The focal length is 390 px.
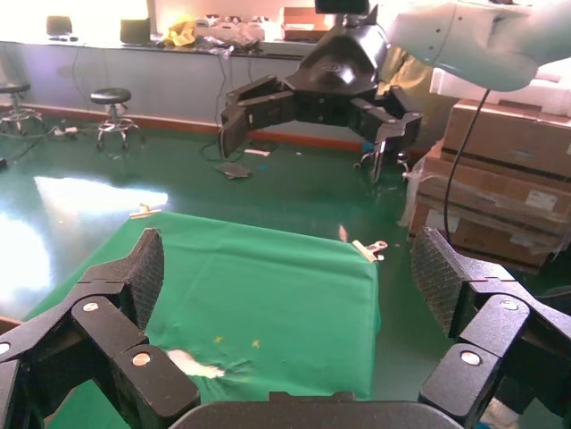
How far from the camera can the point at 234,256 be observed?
2.644 ft

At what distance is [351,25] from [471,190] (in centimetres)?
169.9

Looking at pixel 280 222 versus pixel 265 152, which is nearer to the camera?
pixel 280 222

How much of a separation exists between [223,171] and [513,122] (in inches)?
75.75

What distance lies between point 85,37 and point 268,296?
12.290 feet

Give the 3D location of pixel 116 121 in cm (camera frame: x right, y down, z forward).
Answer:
(-154.7, -85.3, 347.1)

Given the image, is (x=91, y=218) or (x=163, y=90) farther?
(x=163, y=90)

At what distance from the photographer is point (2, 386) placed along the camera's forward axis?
0.077m

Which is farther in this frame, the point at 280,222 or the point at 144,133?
the point at 144,133

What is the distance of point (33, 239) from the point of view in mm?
2135

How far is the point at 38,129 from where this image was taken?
11.421 ft

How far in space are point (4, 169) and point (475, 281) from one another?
137.40 inches

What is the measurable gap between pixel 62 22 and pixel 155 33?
89.6 cm

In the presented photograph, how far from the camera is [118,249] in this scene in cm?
80.1

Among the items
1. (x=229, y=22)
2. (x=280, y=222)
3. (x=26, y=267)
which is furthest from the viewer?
(x=229, y=22)

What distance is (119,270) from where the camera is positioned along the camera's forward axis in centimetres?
12.1

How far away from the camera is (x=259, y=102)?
323mm

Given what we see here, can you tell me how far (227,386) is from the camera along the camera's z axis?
1.828 ft

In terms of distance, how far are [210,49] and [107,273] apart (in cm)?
340.4

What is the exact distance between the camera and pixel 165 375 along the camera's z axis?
0.080 m

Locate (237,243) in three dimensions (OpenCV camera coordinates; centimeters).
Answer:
(-10.5, 6.4, 84.6)

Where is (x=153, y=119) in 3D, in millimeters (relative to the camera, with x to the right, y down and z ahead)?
(-1259, -908, 3650)

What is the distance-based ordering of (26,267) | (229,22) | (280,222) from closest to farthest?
(26,267), (280,222), (229,22)
